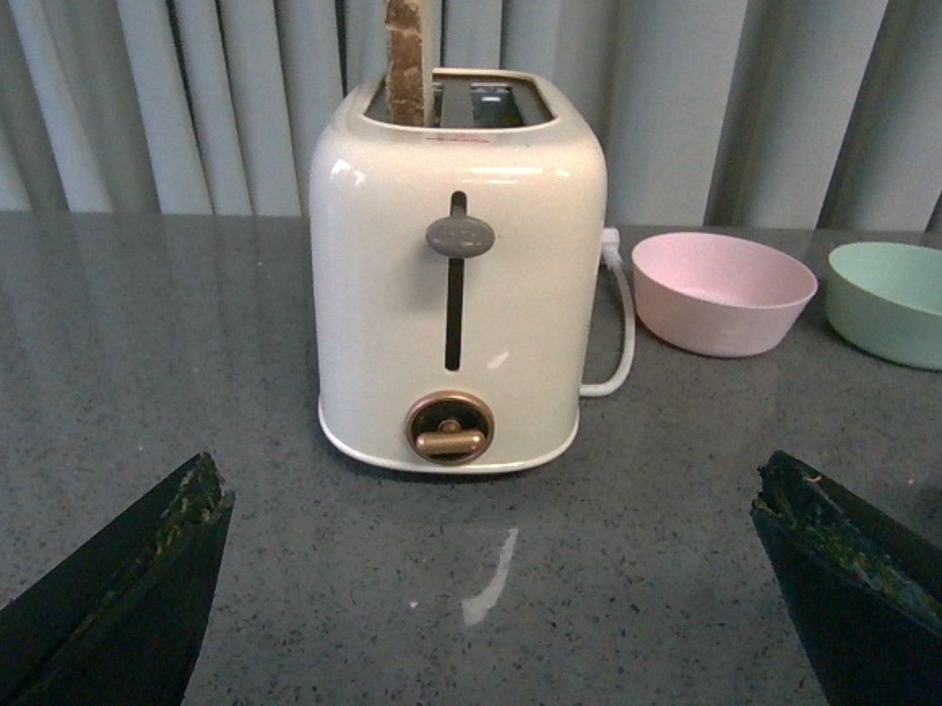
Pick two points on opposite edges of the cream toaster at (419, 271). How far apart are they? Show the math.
Physical size ≈ 11.5 cm
Edges: (312, 271), (596, 271)
Size in the image = 596 − 312 = 284 px
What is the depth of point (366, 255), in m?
0.25
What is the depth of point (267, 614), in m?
0.24
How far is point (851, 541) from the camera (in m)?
0.08
